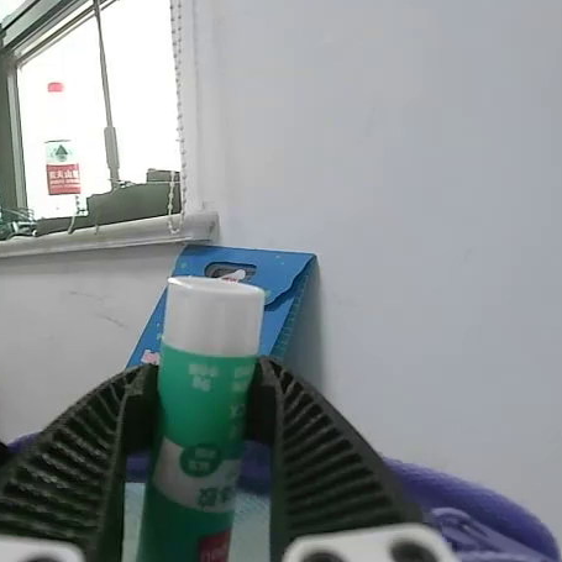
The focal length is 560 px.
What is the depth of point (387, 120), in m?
0.463
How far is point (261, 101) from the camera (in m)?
0.568
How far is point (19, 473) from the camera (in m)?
0.088
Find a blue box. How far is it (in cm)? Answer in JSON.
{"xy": [281, 272], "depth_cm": 52.9}
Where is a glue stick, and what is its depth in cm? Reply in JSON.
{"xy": [213, 315], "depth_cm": 10.1}
